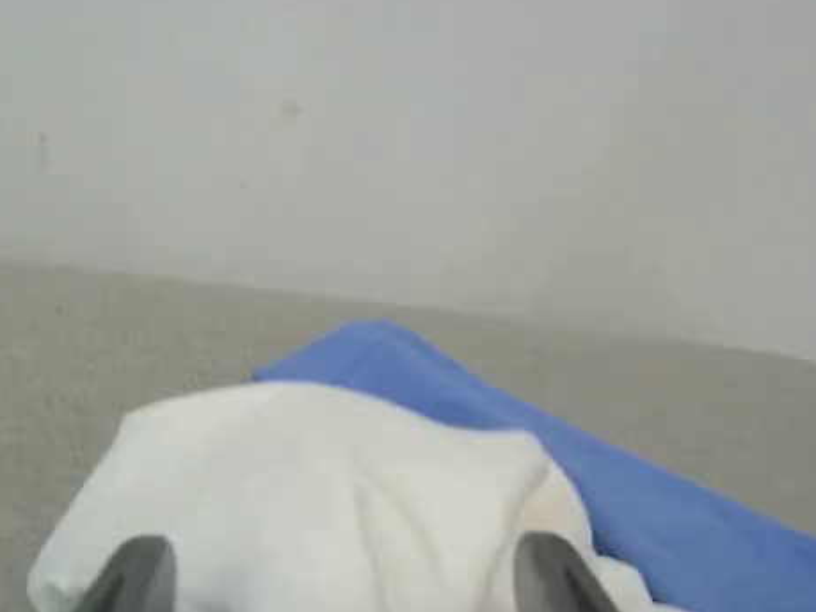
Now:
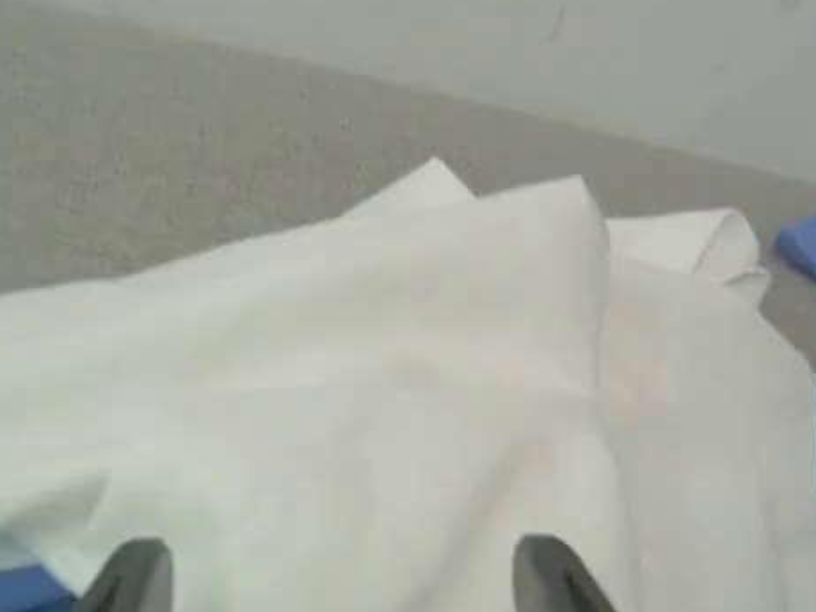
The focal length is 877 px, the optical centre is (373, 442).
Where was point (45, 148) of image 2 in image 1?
out of view
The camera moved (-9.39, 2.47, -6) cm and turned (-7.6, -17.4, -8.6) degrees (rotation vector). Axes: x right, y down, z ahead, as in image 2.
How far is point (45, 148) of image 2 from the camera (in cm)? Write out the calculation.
In image 1: out of view, so can't triangulate
Depth ≈ 28.1 cm
